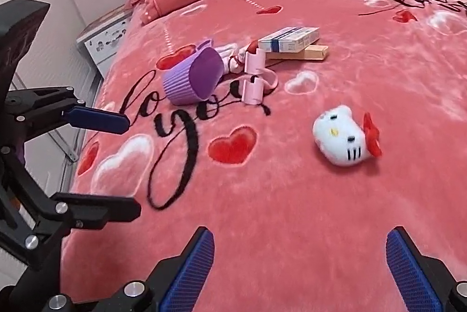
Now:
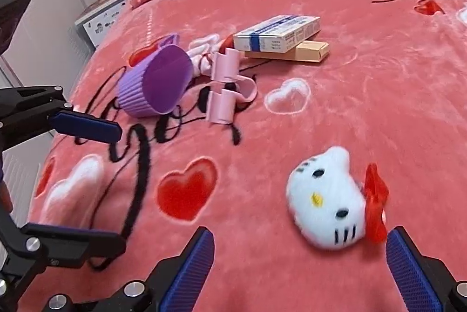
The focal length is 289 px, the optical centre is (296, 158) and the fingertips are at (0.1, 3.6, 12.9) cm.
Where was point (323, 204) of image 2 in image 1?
[338, 134]
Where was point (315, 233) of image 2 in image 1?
[334, 153]
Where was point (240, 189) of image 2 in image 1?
[276, 141]
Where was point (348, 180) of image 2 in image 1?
[352, 122]
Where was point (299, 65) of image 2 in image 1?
[307, 62]
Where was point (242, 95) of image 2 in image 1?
[268, 83]
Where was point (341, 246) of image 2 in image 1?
[352, 162]
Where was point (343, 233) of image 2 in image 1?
[352, 152]
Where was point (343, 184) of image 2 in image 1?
[350, 123]
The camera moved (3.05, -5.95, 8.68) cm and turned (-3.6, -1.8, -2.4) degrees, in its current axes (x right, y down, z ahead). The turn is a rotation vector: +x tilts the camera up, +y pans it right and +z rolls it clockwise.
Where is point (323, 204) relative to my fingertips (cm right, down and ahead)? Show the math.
Same point in image 1: (338, 134)
Lens distortion: small
Without the rotation = (338, 134) rotated by (3.6, 1.8, 2.4) degrees = (349, 117)
Shift in y = 117 - 204 = -87 px
Pixels from centre = 117 - 158 = -41 px
Depth = (focal length × move down - pixels from centre × move ahead) / shift = (289 × (-5.95) - (-41) × 8.68) / (-87) = (-1719.55 - (-355.88)) / (-87) = -1363.67 / (-87) = 15.7 cm
Right of the camera = (x - centre x) × depth / focal length = (323 - 296) × 15.7 / 289 = 1.5 cm
Down from the camera = (y - centre y) × depth / focal length = (204 - 158) × 15.7 / 289 = 2.5 cm
Offset = (right, down, depth) - fingertips = (1.5, 2.5, 15.7) - (0.1, 3.6, 12.9) = (1.4, -1.1, 2.8) cm
Would the fingertips close on that exact spot? no
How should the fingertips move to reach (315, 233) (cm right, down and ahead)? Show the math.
Same point in image 1: (334, 153)
Lens distortion: small
Without the rotation = (334, 153) rotated by (3.6, 1.8, 2.4) degrees = (344, 137)
Shift in y = 137 - 233 = -96 px
Pixels from centre = 137 - 158 = -21 px
Depth = (focal length × move down - pixels from centre × move ahead) / shift = (289 × (-5.95) - (-21) × 8.68) / (-96) = (-1719.55 - (-182.28)) / (-96) = -1537.27 / (-96) = 16.0 cm
Right of the camera ≈ 1.1 cm
Down from the camera ≈ 4.3 cm
Offset = (right, down, depth) - fingertips = (1.1, 4.3, 16.0) - (0.1, 3.6, 12.9) = (1.0, 0.7, 3.1) cm
Would the fingertips close on that exact spot? no
